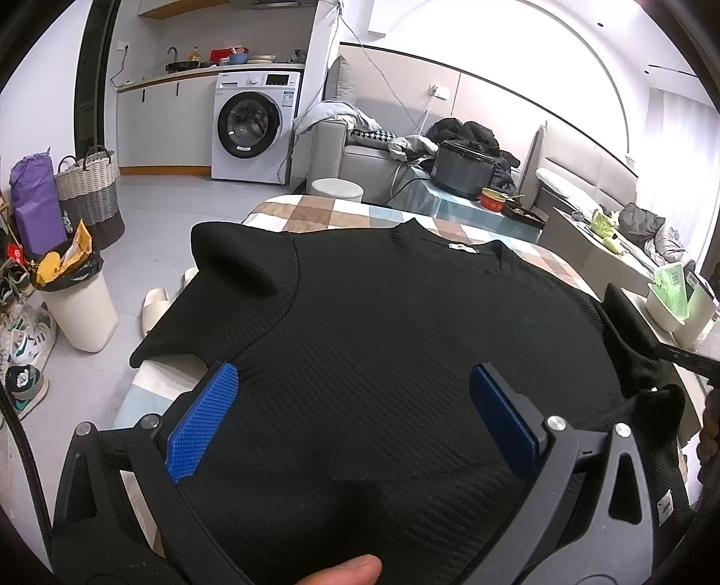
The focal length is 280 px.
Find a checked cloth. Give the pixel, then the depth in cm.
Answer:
[314, 211], 56.1 cm

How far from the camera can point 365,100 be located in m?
2.251

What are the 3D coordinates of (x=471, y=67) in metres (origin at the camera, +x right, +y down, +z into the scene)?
(1.246, -2.236, 1.987)

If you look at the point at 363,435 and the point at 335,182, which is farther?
the point at 335,182

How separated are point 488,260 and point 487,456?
397 mm

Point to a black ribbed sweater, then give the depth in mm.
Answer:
(383,341), 283 mm

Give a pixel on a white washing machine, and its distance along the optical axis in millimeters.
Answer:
(254, 128), 1894 millimeters

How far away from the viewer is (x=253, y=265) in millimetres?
316

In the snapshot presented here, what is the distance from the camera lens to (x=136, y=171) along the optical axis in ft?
6.846

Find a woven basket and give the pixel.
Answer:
(90, 193)

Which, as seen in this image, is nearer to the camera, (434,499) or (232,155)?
(434,499)

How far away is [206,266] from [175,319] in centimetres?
9.9

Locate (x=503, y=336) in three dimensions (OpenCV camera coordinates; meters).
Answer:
(0.201, 0.068, 0.320)

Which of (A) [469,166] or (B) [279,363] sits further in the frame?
(A) [469,166]

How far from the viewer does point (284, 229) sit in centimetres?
47.9

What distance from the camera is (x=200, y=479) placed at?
138 mm

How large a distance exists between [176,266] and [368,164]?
1.371 meters

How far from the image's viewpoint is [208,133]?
1968 millimetres

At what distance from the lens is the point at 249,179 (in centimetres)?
207.6

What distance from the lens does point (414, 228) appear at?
0.512 metres

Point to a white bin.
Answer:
[78, 306]

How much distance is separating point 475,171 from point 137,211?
2245 millimetres
